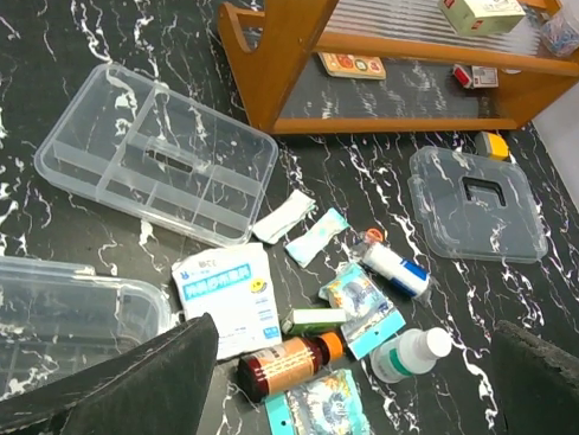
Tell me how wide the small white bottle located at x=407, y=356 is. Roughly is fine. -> 4 centimetres
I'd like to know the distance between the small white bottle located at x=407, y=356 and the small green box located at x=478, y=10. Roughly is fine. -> 42 centimetres
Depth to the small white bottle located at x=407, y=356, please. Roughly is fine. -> 46 centimetres
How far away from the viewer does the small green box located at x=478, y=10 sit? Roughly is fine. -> 55 centimetres
